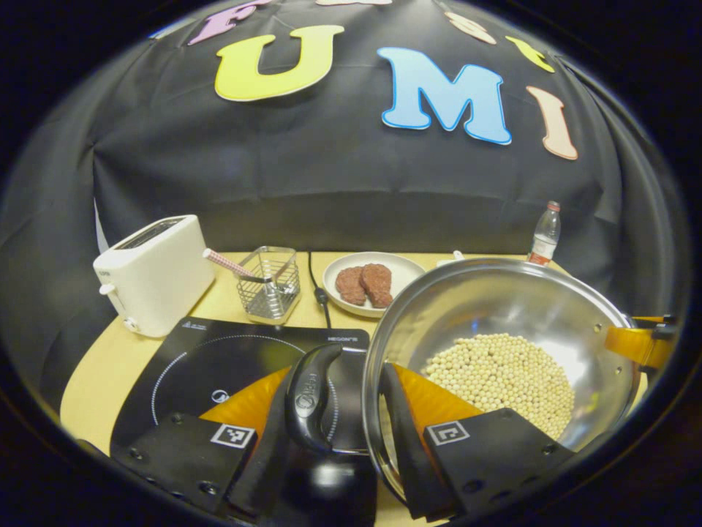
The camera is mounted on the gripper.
**What's the z-distance of the white toaster located at [153, 274] from the camera? Measure in cm. Number only.**
28.1

**Next, the distance between the steel pot located at [497, 315] and the white toaster located at [153, 274]. Measure in cm. Number only.**
49.2

**Which one is less deep in the scene, the steel pot located at [497, 315] or the spot at pixel [493, 223]?**
steel pot located at [497, 315]

